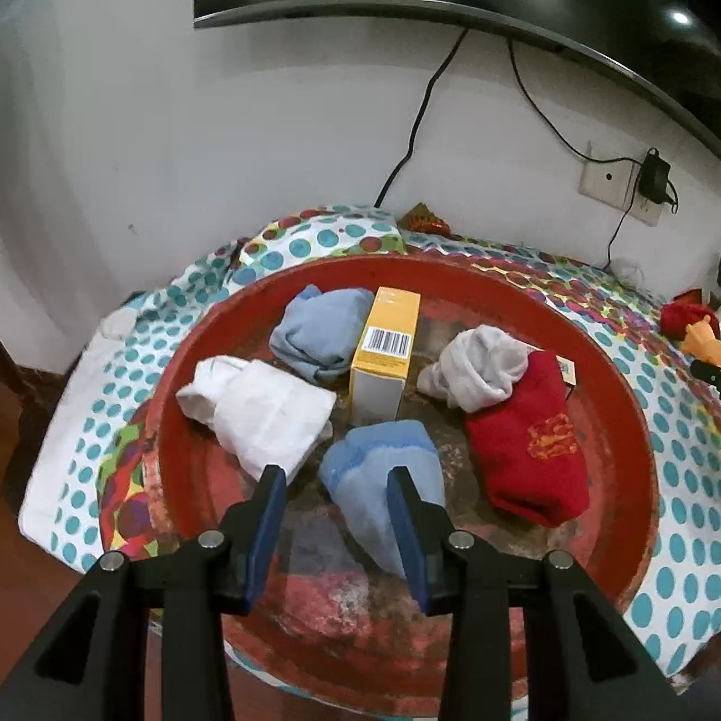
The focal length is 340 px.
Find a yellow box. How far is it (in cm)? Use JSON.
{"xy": [382, 359], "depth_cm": 17.9}
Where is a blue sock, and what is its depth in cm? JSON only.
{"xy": [354, 469], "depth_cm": 15.4}
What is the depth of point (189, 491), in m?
0.168
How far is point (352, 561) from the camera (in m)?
0.153
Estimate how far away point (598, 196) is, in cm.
32.9
